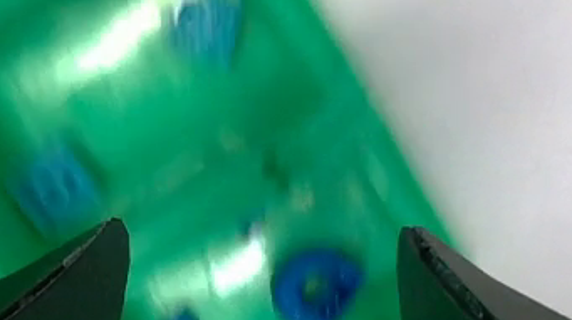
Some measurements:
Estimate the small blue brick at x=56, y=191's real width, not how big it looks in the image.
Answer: approx. 34 mm
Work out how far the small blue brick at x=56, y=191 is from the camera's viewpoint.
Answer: approx. 306 mm
